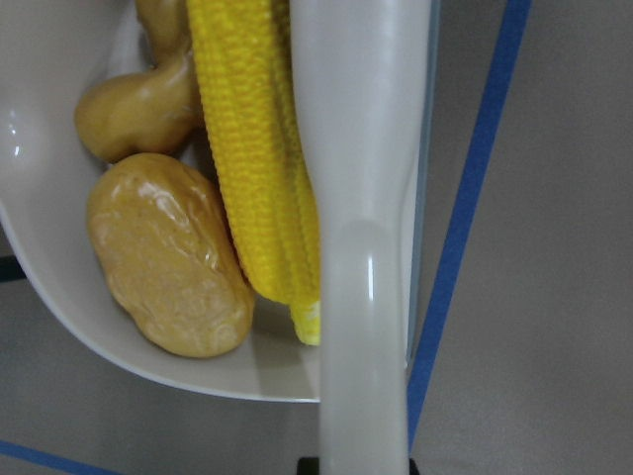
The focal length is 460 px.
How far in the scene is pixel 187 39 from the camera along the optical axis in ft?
0.603

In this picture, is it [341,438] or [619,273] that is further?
[619,273]

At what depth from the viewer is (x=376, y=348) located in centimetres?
11.1

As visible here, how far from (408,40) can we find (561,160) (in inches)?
4.88

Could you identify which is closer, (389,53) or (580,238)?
(389,53)

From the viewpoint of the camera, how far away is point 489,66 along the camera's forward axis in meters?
0.199

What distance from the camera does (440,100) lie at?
0.205 meters

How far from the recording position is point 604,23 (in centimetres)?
18.8

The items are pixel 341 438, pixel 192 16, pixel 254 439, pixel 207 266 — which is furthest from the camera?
pixel 254 439

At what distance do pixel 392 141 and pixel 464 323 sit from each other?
0.466 ft

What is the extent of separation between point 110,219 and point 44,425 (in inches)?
7.14

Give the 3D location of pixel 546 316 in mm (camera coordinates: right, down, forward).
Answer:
(110, 39, 220)

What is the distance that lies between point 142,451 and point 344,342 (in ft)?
0.736

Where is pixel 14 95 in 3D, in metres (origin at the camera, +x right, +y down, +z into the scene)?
(-0.123, -0.057, 0.185)

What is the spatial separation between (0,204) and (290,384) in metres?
0.138

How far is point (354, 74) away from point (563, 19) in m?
0.132

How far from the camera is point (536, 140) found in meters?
0.203

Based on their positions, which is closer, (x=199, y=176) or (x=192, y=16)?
(x=192, y=16)

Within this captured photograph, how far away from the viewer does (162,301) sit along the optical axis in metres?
0.187

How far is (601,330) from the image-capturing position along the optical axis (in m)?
0.217

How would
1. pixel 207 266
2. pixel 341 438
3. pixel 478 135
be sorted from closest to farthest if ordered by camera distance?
pixel 341 438
pixel 207 266
pixel 478 135

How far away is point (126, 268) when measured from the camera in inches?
7.34

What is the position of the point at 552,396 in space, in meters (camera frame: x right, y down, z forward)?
(0.117, 0.080, 0.229)
